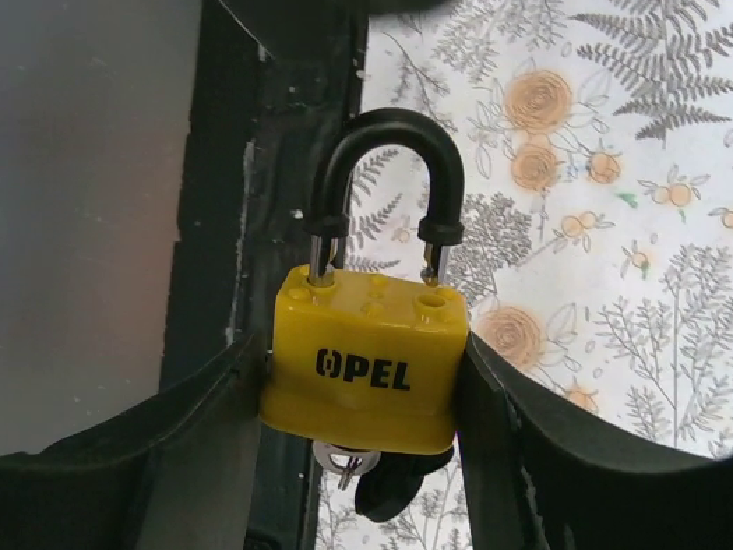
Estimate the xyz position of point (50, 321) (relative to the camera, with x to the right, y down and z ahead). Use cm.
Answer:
(-24.9, 3.7, 43.0)

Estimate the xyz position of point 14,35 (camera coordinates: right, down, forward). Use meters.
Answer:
(-0.300, -0.204, 0.462)

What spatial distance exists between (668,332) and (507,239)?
104 millimetres

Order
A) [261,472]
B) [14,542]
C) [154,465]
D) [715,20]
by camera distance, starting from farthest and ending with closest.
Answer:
1. [261,472]
2. [715,20]
3. [154,465]
4. [14,542]

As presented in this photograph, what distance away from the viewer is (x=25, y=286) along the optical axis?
440mm

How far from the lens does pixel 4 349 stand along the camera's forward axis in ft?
1.449

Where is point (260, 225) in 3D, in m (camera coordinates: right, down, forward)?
(-0.074, -0.035, 0.383)

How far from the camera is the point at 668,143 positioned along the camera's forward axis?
313 millimetres

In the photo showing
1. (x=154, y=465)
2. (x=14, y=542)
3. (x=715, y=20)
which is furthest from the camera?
(x=715, y=20)

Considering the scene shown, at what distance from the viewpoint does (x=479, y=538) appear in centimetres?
11.7

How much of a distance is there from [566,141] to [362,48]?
15.0 cm

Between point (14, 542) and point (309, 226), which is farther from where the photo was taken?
point (309, 226)

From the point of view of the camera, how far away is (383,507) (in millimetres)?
143

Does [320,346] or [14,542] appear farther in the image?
[320,346]

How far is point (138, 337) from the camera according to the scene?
15.95 inches

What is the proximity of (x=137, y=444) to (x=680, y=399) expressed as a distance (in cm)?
31.1

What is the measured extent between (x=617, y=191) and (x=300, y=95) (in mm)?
217

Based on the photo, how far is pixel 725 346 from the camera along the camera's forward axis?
0.299 metres

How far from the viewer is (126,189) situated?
41.8 cm

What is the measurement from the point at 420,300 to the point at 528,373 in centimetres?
22.2

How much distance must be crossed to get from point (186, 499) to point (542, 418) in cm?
5.6

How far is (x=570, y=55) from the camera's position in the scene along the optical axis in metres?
0.332

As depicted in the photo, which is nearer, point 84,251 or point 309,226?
point 309,226
